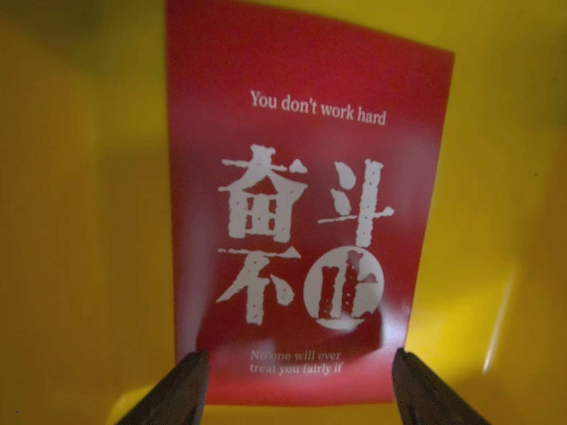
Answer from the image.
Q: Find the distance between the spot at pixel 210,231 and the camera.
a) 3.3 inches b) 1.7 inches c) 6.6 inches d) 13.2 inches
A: a) 3.3 inches
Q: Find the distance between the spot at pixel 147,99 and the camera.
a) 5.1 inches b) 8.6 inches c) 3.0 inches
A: c) 3.0 inches
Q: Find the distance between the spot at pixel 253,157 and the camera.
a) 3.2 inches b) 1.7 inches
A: a) 3.2 inches
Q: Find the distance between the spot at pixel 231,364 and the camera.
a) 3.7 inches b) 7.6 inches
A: a) 3.7 inches
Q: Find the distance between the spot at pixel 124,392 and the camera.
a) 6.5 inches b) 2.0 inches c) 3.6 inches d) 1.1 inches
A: c) 3.6 inches
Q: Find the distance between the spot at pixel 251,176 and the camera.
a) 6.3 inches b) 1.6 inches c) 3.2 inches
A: c) 3.2 inches
